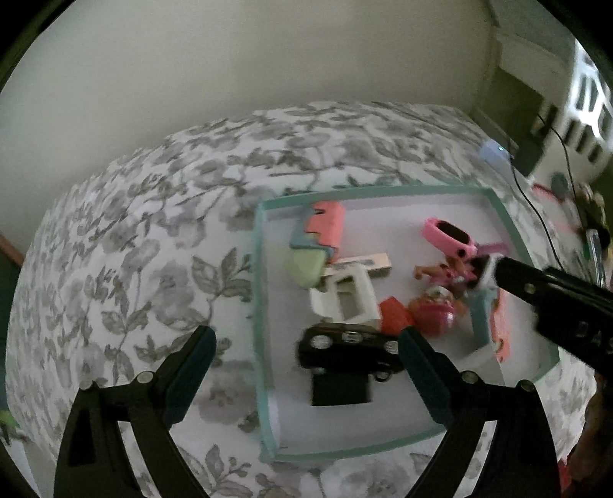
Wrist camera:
Question: Which is further into the scene, the black block @ (x=340, y=390) or the white toy truck @ (x=345, y=299)?
Answer: the white toy truck

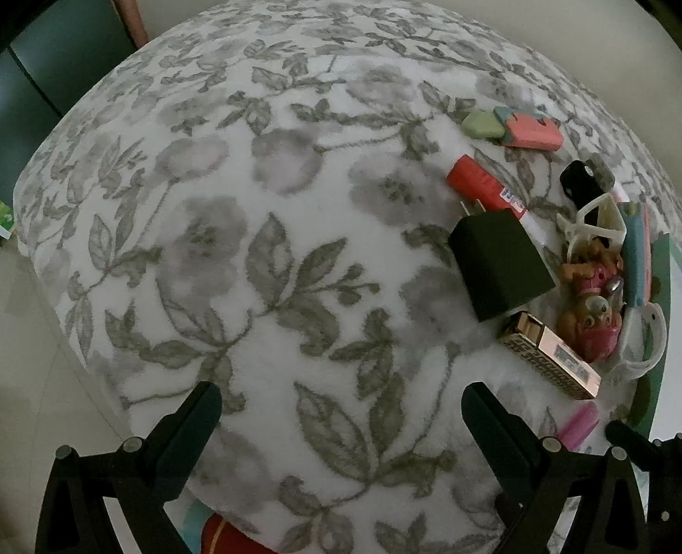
Question: Which is further into the scene, the flowered blanket @ (x=258, y=226) or the charger @ (x=499, y=262)?
Answer: the flowered blanket

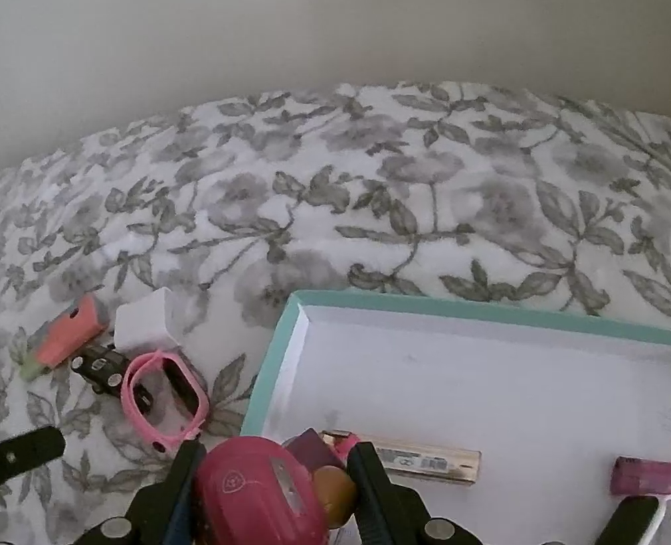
Question: Which is further into the scene, the pink watch @ (x=166, y=394) or the teal-rimmed white tray @ (x=531, y=321)?
Answer: the pink watch

